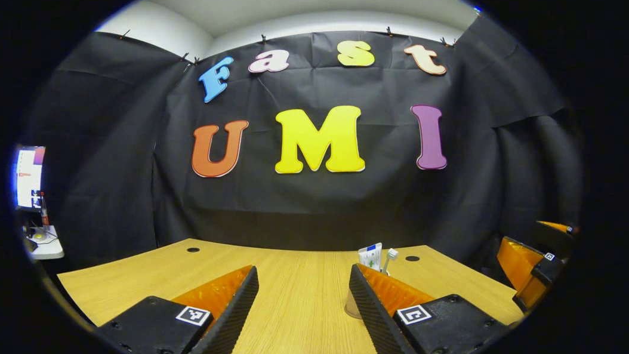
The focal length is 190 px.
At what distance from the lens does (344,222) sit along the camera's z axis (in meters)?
0.485

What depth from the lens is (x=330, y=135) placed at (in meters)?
0.505

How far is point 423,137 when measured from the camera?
1.588 ft

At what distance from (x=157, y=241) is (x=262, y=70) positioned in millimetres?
790

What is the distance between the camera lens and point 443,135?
0.482 metres

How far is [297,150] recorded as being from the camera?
50.9 centimetres

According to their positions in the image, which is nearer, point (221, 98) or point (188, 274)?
point (188, 274)

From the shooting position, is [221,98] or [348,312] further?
[221,98]

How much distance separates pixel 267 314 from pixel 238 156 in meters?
0.461

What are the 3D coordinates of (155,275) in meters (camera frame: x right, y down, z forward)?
(-0.314, 0.212, 0.226)

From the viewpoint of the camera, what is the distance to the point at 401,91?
50.3cm

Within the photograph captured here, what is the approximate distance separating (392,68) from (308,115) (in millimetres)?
363

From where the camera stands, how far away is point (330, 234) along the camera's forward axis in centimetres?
48.5

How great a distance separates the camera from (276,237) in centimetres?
49.0

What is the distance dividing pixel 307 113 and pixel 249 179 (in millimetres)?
267

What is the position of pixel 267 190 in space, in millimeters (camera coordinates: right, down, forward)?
(-127, 39, 504)

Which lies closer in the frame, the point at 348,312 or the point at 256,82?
the point at 348,312
